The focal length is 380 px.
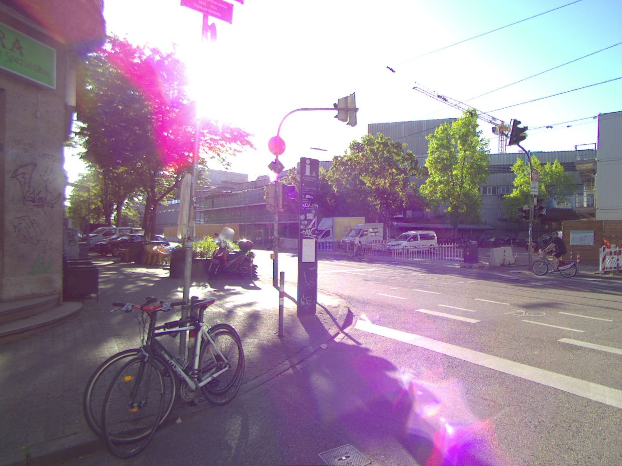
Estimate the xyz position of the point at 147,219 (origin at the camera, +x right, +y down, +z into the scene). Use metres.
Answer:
(-10.56, -0.84, 25.10)

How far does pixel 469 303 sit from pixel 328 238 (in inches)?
999

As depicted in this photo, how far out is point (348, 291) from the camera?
10.7 m

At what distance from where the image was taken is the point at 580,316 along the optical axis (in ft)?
23.3

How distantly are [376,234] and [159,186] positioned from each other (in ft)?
70.3

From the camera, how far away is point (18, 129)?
228 inches

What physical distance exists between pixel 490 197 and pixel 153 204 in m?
61.5

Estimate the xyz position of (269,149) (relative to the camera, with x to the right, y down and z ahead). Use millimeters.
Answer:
(-1267, -2440, 11703)

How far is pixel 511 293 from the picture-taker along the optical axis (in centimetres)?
1009

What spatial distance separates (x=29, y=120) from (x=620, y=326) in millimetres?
10019

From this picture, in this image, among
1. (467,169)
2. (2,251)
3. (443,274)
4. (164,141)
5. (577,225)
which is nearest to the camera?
(2,251)

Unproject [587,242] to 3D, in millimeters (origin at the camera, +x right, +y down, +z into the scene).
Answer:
(16465, 565, 22244)

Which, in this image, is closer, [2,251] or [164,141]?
[2,251]

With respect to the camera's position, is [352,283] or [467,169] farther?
[467,169]

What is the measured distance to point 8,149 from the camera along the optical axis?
5660mm

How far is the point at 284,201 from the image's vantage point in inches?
454

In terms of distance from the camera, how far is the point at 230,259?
42.7ft

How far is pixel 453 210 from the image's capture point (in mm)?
43507

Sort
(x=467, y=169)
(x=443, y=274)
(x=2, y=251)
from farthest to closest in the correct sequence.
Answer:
(x=467, y=169) > (x=443, y=274) > (x=2, y=251)

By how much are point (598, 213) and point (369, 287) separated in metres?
19.8

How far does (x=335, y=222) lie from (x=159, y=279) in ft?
104

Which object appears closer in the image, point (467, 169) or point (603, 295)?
point (603, 295)

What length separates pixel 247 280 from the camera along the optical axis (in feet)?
39.7
